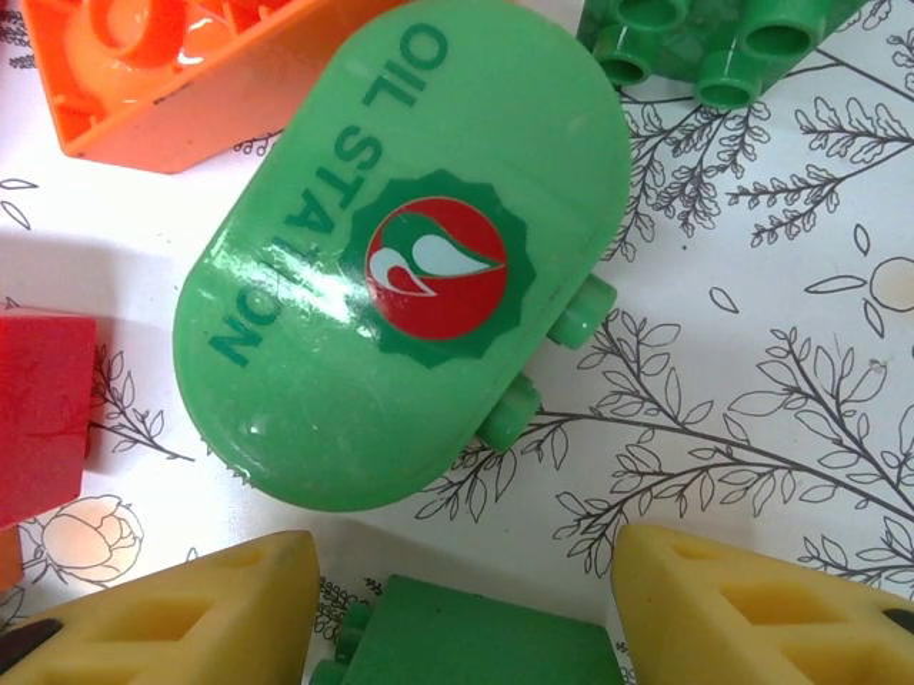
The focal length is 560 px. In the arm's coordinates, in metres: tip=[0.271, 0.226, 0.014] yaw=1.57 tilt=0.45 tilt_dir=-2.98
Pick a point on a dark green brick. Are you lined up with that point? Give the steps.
Dark green brick: at (471, 640)
Where the gripper would land: (469, 549)
Offset right in the image ≈ 0.001 m
Offset up in the image ≈ -0.010 m
Image right, in the arm's axes = (cos(yaw), sin(yaw)) = (cos(1.57), sin(1.57)) = (0.001, 1.000)
Image up, in the arm's axes = (-sin(yaw), cos(yaw)) = (-1.000, 0.001)
Move = offset right × image right + offset up × image up = 0.001 × (0.001, 1.000) + (-0.010) × (-1.000, 0.001) = (0.010, 0.001) m
Target = tip + move = (0.271, 0.226) + (0.010, 0.001) = (0.281, 0.227) m
Length of the move = √(0.010² + 0.001²) = 0.010 m
Lined up (within 0.02 m)? 0.010 < 0.02, so yes
